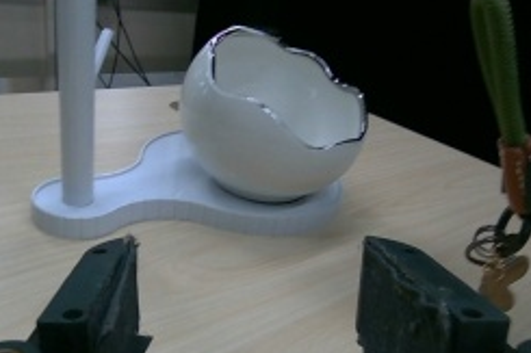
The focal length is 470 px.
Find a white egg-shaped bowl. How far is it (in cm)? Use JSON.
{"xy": [274, 120], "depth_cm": 28.2}
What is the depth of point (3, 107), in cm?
46.6
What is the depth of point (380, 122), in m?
0.623
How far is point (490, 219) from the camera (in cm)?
41.1
